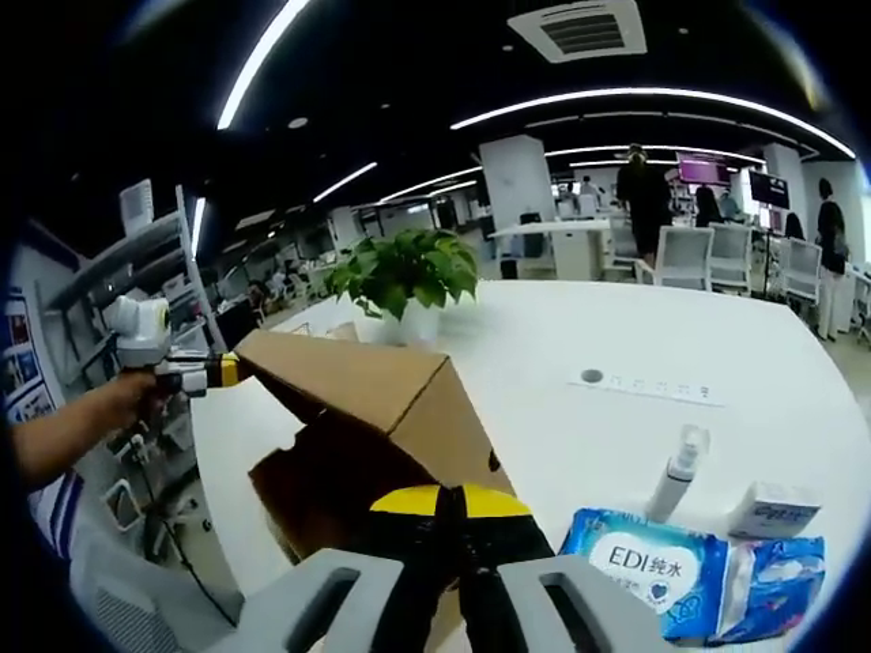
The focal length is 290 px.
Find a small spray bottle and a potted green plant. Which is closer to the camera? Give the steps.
Small spray bottle: at (678, 475), depth ~ 16.7 cm
Potted green plant: at (400, 278), depth ~ 62.2 cm
Depths: 16.7 < 62.2
Closer to the camera: small spray bottle
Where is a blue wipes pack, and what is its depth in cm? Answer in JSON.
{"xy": [618, 550], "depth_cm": 16.9}
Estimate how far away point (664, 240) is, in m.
1.362
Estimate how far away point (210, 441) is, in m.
0.506
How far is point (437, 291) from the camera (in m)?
0.652
